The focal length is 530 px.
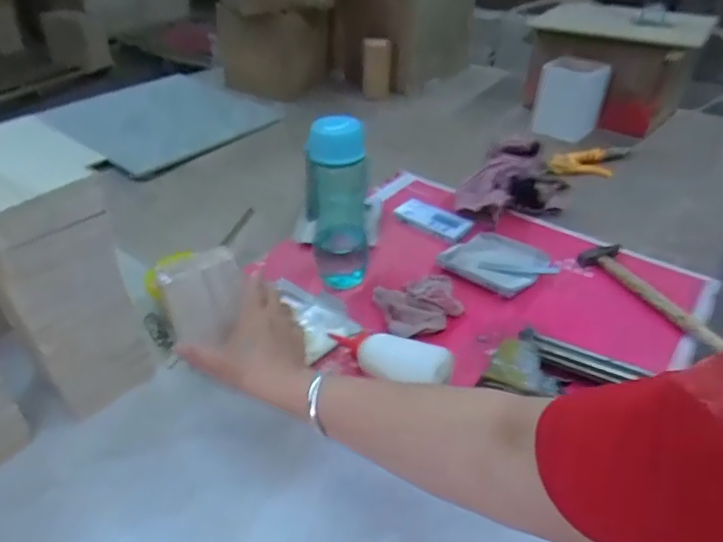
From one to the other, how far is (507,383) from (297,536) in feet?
0.81

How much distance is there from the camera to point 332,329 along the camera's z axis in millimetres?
696

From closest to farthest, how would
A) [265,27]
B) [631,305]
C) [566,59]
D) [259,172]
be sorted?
[631,305], [259,172], [566,59], [265,27]

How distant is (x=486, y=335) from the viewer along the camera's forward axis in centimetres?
67.6

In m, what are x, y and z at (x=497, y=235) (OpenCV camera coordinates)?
(0.218, -0.057, 0.845)

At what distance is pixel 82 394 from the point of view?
1.718 feet

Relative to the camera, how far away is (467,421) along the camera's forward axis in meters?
0.37

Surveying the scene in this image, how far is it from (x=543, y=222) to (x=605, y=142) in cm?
48.7

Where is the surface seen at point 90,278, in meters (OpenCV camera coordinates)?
(-0.247, 0.007, 0.482)

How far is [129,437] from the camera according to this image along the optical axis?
531 millimetres

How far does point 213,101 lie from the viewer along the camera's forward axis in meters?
1.32

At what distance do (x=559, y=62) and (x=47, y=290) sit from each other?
1124 millimetres

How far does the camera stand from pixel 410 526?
0.46m

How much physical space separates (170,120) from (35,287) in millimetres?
969

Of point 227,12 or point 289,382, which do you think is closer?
point 289,382

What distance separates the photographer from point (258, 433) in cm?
51.8

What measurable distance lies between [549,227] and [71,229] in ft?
2.36

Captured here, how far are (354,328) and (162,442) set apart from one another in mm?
266

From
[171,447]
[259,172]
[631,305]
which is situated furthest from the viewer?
[259,172]

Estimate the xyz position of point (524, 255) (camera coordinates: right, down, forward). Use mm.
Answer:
(249, -23, 807)

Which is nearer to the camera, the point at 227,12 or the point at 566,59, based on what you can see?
the point at 566,59

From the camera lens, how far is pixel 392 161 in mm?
1661

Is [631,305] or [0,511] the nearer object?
[0,511]
